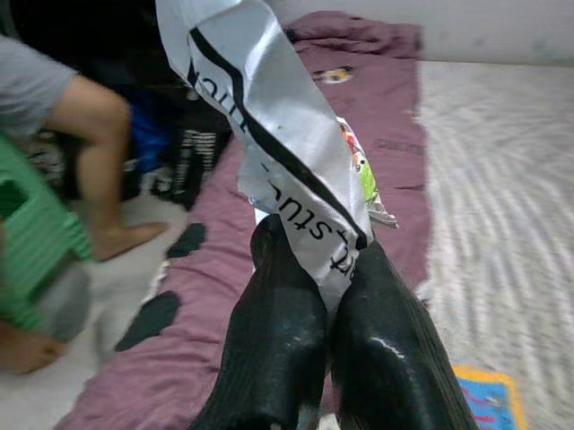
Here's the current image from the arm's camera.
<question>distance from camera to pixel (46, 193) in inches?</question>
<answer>36.0 in</answer>
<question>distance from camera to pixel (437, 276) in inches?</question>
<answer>20.9 in</answer>
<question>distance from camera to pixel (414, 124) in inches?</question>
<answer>32.6 in</answer>
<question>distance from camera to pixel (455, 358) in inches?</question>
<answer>17.1 in</answer>
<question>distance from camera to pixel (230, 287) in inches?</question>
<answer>18.6 in</answer>
